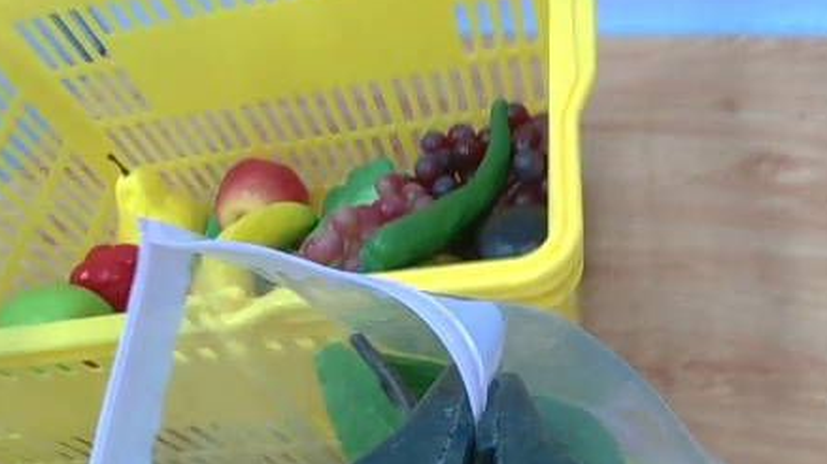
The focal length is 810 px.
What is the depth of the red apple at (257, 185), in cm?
60.5
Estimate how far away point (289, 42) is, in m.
0.57
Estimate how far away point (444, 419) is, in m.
0.12
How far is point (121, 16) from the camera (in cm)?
55.6
